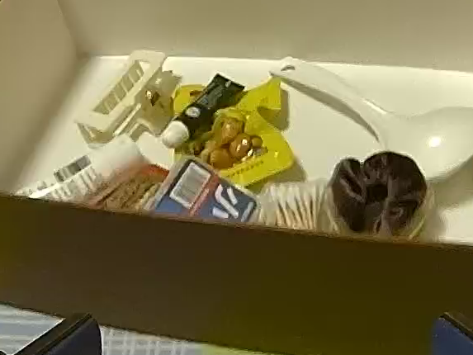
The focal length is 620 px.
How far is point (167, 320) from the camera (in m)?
0.317
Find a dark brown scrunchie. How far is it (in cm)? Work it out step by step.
Location: (377, 195)
Opposite edges: (334, 203), (426, 186)
Apparent span = √((426 − 334)² + (203 − 186)²) = 94 px
Physical span ≈ 5.3 cm
Distance from the camera = focal length × physical span / apparent span = 620 × 5.3 / 94 = 35.0 cm
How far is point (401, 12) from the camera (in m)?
0.422
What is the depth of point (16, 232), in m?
0.280
